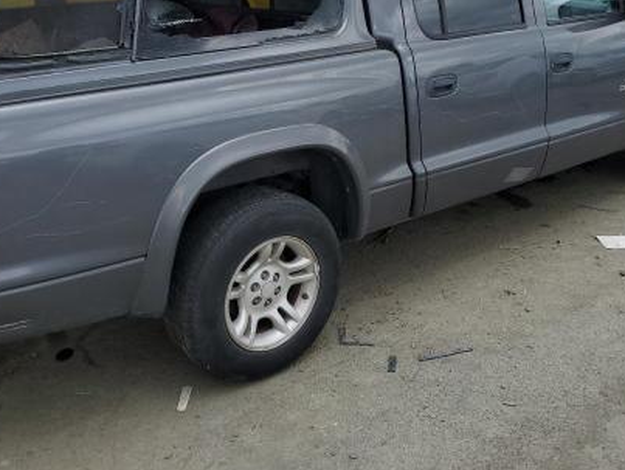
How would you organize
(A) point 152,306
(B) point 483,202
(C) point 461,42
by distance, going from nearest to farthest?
(A) point 152,306, (C) point 461,42, (B) point 483,202

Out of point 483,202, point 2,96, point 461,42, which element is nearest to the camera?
point 2,96

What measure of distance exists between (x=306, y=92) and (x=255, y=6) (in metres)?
0.57

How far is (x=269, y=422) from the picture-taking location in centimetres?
320

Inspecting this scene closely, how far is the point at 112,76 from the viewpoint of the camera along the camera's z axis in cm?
274

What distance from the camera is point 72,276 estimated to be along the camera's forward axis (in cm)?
274

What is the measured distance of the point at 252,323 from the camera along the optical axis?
11.0ft

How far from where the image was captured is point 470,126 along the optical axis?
12.7 ft

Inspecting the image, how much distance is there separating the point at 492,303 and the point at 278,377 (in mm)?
1211

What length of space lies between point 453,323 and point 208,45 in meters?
1.76

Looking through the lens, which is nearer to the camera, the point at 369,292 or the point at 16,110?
the point at 16,110

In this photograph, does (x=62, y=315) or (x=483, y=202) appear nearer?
(x=62, y=315)

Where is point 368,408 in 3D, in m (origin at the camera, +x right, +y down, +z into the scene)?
(0.21, 0.67, 3.27)

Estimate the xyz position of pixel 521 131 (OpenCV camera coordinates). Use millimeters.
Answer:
(1042, -519, 4181)

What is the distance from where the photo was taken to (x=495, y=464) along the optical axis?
2958mm

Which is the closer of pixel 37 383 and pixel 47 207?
pixel 47 207

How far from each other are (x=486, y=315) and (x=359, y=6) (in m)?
1.56

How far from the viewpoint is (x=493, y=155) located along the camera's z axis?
404 centimetres

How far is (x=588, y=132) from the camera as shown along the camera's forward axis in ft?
15.0

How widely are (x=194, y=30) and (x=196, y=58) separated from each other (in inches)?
7.8

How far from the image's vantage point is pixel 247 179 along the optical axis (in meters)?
3.19

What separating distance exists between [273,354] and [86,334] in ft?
3.26

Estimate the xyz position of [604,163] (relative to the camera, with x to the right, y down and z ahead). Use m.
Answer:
(2.10, -0.52, 6.09)
